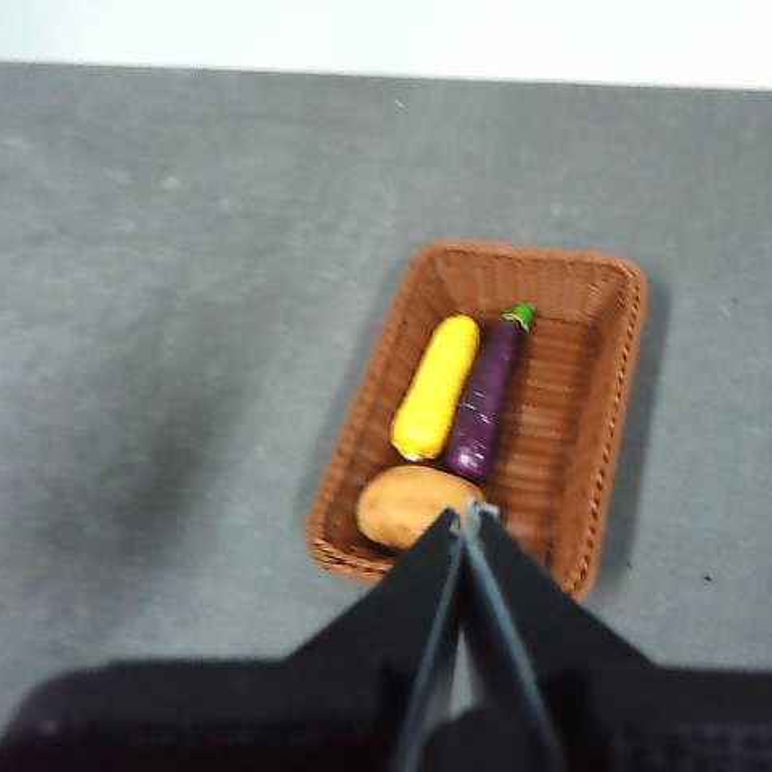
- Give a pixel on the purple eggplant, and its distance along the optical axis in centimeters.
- column 488, row 401, 52.8 cm
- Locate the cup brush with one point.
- I can't tell, because I don't see any cup brush.
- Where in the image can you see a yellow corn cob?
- column 436, row 388
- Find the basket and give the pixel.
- column 589, row 388
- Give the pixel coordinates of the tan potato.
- column 415, row 504
